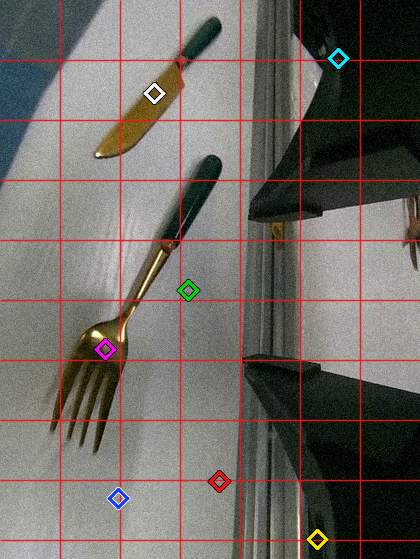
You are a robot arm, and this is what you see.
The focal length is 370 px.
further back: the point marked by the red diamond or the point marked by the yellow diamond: the point marked by the yellow diamond
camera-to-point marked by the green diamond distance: 205mm
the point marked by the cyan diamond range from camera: 41mm
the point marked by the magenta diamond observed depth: 160mm
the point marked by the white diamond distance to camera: 228mm
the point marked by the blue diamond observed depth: 147mm
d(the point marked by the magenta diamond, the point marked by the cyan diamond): 144mm
